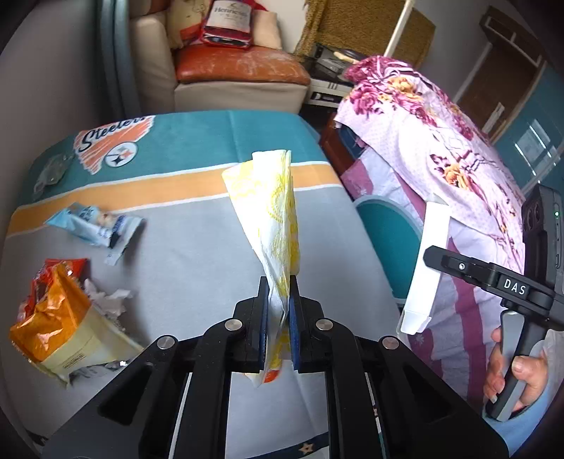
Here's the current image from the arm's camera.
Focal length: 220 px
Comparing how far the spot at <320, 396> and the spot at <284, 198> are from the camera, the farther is the spot at <320, 396>.
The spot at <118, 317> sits 17 cm from the camera.
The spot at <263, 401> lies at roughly 16 cm from the camera.
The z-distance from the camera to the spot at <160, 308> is 19 cm.
